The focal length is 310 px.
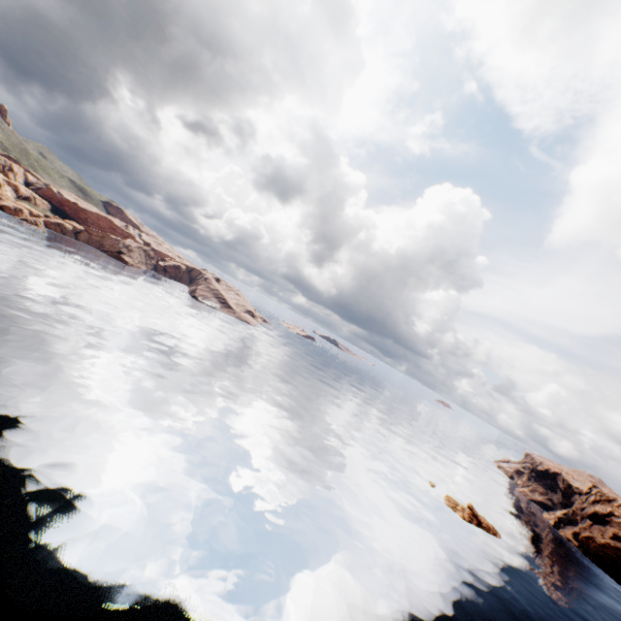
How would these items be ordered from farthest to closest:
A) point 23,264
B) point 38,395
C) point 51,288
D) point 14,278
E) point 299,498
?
point 23,264 → point 51,288 → point 14,278 → point 299,498 → point 38,395

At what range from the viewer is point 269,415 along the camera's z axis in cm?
5362

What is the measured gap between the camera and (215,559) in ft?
75.9

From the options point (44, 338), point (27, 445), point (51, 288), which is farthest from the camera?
point (51, 288)

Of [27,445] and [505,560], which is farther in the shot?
[505,560]

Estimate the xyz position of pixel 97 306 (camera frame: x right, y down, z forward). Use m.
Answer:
(-41.56, -0.85, 60.59)

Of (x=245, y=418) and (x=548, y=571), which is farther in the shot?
(x=548, y=571)

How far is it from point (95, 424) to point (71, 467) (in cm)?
624

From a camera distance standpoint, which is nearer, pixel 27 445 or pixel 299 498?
pixel 27 445

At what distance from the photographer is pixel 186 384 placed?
159 feet

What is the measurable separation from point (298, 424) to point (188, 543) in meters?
34.5

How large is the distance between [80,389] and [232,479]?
19131mm

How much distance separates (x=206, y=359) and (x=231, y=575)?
4549cm

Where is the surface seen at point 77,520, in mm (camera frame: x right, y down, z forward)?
(-15477, 13933, 20594)

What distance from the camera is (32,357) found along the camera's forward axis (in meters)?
34.6

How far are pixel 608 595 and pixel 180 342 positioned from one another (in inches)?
3728

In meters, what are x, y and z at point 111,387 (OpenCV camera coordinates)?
(-23.70, 9.17, 36.91)

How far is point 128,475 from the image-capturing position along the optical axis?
26.2 meters

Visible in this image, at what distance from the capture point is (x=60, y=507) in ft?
68.2

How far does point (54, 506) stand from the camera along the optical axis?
20.7m

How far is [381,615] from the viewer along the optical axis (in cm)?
2616

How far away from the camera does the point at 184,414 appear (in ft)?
131

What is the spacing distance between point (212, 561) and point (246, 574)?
2.78 m
